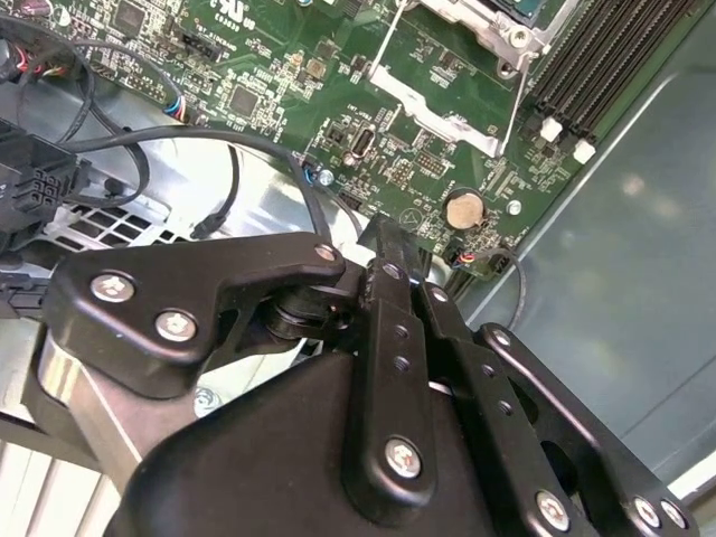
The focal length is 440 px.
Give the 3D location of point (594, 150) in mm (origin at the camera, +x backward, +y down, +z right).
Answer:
(-209, -55, 113)

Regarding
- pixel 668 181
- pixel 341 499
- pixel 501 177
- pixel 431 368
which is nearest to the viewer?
pixel 341 499

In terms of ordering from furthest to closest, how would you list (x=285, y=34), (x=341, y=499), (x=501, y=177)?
(x=501, y=177) > (x=285, y=34) > (x=341, y=499)

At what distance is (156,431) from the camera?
2.49 inches

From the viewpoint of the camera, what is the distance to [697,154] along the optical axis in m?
0.171

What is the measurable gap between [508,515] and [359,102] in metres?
0.191

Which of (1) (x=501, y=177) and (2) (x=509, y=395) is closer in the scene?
(2) (x=509, y=395)

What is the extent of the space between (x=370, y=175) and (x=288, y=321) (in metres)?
0.138

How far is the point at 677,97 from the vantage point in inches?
7.65

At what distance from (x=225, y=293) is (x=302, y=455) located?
0.115 feet

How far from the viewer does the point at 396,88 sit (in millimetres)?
211

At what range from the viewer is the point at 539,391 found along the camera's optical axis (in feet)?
0.346

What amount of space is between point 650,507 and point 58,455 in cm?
23.3

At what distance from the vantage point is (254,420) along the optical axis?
0.065 metres

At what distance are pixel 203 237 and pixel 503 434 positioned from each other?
213 millimetres

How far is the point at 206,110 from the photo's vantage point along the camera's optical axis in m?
0.215

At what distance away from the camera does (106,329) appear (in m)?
0.063

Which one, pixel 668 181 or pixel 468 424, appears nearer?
pixel 468 424

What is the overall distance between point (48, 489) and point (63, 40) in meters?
0.333

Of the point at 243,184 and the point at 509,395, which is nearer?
the point at 509,395

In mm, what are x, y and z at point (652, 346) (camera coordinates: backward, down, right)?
(-151, 28, 102)

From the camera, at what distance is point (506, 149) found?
0.740 ft

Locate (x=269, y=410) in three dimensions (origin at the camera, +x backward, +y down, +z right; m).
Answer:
(-0.067, 0.022, -0.013)
